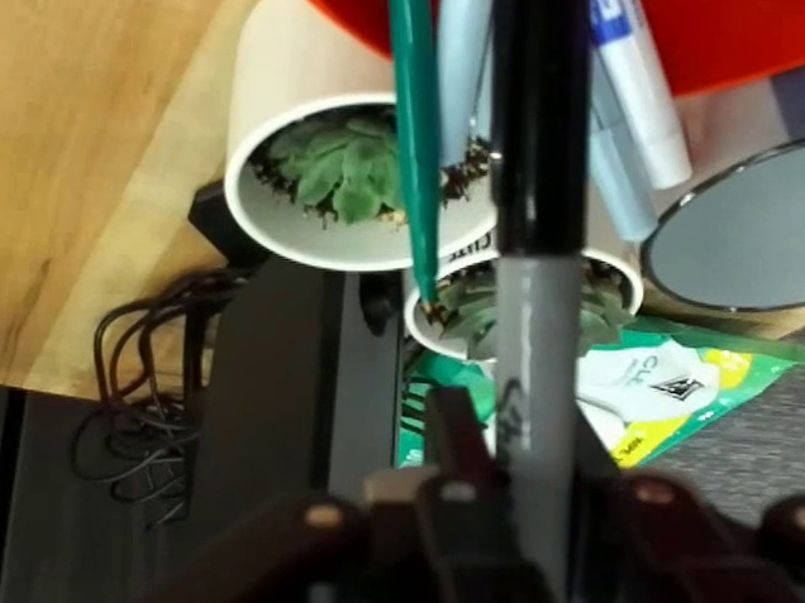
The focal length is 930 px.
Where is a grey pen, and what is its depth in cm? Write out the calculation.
Pixel: (542, 24)
Opposite edges: (498, 247), (582, 248)
Apparent span = √((582 − 498)² + (248 − 247)²) = 84 px
Actual span ≈ 1.2 cm
Distance from the camera = focal length × actual span ÷ apparent span = 930 × 1.2 ÷ 84 = 13.3 cm
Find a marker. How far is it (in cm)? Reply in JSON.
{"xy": [620, 34], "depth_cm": 17.4}
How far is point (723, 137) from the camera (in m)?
0.187
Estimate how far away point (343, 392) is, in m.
0.303
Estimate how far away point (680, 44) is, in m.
0.190
